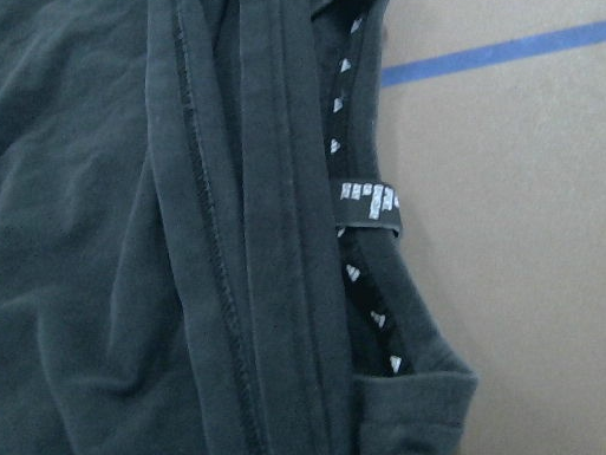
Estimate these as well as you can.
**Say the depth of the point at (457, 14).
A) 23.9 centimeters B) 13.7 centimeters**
A

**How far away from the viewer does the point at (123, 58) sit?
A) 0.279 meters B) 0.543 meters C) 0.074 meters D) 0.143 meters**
A

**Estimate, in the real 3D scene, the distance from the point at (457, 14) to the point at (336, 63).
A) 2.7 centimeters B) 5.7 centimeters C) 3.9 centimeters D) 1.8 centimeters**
B

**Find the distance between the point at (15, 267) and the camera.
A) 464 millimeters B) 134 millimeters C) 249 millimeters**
C

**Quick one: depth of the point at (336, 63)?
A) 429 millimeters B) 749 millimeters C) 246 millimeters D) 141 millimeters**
C

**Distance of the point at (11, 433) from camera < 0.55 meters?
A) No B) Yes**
B

